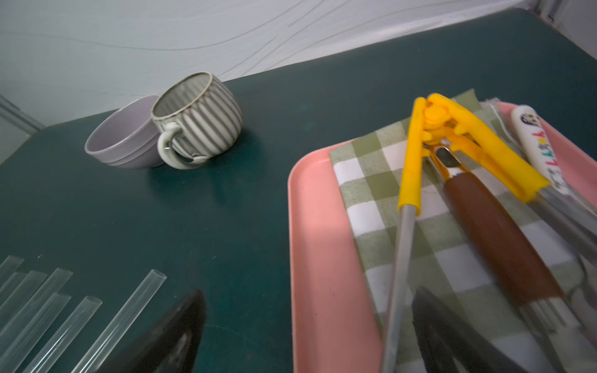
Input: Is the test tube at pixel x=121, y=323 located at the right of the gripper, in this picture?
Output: No
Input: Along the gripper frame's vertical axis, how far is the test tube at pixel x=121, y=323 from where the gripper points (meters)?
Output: Down 0.109 m
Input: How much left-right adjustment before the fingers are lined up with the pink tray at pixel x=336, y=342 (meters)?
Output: Right 0.020 m
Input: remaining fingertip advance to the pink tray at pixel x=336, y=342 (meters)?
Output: 0.018 m
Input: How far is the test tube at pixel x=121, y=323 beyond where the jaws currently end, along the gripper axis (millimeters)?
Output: 56 mm
